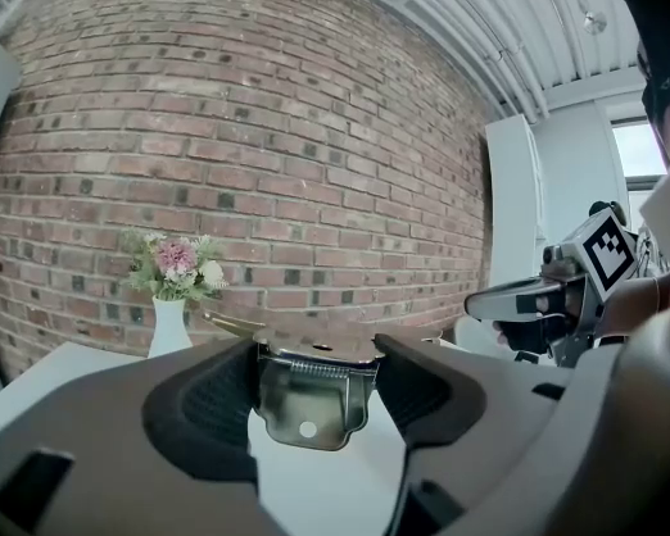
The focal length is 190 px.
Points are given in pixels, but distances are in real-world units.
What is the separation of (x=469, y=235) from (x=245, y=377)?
48.37 inches

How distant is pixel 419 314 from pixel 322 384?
847 millimetres

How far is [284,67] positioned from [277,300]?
70.8 centimetres

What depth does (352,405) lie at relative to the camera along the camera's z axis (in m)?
0.08

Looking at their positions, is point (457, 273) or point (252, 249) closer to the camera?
point (252, 249)

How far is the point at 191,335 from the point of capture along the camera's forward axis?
16.15 inches

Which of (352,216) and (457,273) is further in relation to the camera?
(457,273)

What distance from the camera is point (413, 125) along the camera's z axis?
68.3cm

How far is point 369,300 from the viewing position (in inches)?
26.23

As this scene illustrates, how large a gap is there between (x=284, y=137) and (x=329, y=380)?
558 millimetres

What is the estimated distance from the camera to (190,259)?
0.27 metres

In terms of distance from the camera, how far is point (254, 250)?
45.9 centimetres

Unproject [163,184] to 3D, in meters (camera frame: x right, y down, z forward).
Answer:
(-0.395, -0.187, 0.325)

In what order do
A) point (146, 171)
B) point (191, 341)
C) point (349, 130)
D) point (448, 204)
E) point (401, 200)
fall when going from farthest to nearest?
point (448, 204) > point (401, 200) > point (349, 130) > point (191, 341) > point (146, 171)

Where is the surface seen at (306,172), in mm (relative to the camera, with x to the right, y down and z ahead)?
(-77, -264, 492)

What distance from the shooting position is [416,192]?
28.41 inches

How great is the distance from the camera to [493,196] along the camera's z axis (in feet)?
3.29

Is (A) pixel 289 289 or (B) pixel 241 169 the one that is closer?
(B) pixel 241 169

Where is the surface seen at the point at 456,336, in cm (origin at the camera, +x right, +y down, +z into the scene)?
(55.5, 32.2, 81.7)

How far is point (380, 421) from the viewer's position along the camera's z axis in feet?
1.14

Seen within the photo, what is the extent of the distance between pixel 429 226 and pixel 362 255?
0.38 meters

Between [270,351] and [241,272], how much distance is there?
1.388 feet

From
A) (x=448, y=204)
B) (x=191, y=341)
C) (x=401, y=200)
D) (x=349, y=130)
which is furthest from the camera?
(x=448, y=204)
